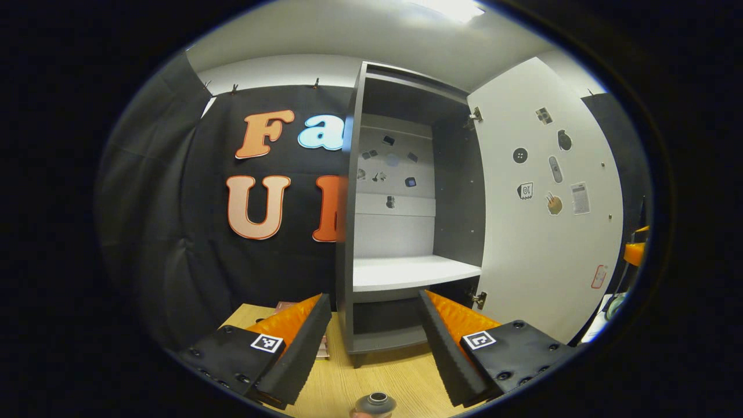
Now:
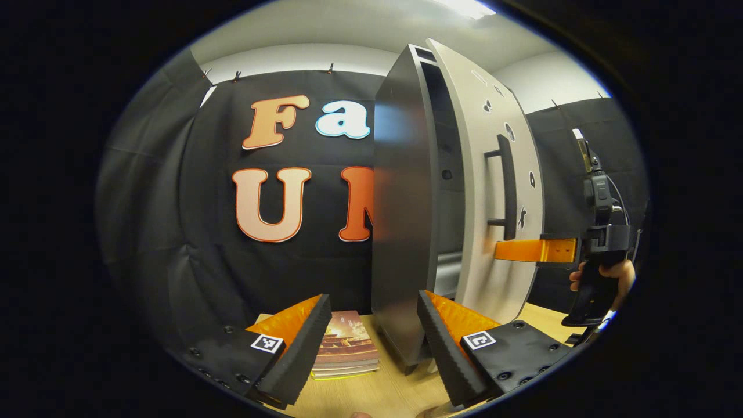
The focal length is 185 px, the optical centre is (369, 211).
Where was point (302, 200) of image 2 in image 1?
[282, 203]
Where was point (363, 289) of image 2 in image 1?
[329, 285]
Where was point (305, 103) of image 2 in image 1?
[291, 117]
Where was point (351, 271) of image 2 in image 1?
[322, 268]
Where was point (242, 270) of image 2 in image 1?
[230, 262]
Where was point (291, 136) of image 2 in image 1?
[276, 147]
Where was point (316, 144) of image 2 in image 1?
[297, 155]
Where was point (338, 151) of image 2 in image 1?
[316, 162]
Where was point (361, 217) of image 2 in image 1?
[332, 220]
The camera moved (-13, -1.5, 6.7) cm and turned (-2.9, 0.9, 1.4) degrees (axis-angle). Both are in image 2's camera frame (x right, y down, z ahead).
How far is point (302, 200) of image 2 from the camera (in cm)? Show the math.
Same point in image 1: (282, 203)
Lens distortion: too large to triangulate
Depth ≈ 61.5 cm
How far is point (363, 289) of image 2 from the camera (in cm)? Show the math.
Same point in image 1: (329, 285)
Lens distortion: too large to triangulate
Depth ≈ 66.1 cm
